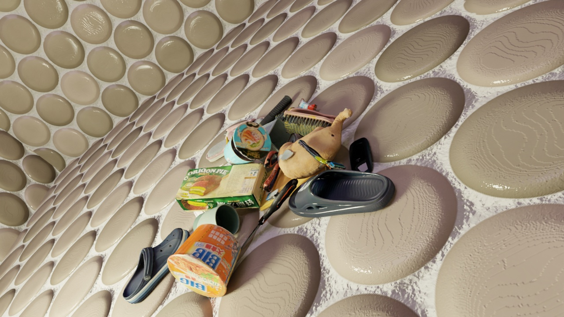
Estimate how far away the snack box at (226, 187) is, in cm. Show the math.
Edge pixels: (175, 196), (263, 192)
Actual size across the view ≈ 24.3 cm
Apparent size = sqrt((263 - 175)^2 + (196 - 192)^2) = 88 px
Focal length ≈ 400 px
Depth = focal length * actual size / apparent size = 400 * 24.3 / 88 = 110.5 cm
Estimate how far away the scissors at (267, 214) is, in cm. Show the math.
Edge pixels: (295, 179), (240, 249)
Actual size across the view ≈ 21.9 cm
Apparent size = sqrt((295 - 240)^2 + (249 - 179)^2) = 89 px
Depth = focal length * actual size / apparent size = 400 * 21.9 / 89 = 98.4 cm
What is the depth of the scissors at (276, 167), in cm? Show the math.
Edge pixels: (292, 134), (264, 190)
Actual size across the view ≈ 16.9 cm
Apparent size = sqrt((292 - 264)^2 + (190 - 134)^2) = 63 px
Depth = focal length * actual size / apparent size = 400 * 16.9 / 63 = 107.3 cm
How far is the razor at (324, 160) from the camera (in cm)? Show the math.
Edge pixels: (298, 140), (345, 169)
Actual size across the view ≈ 12.6 cm
Apparent size = sqrt((345 - 298)^2 + (169 - 140)^2) = 55 px
Depth = focal length * actual size / apparent size = 400 * 12.6 / 55 = 91.6 cm
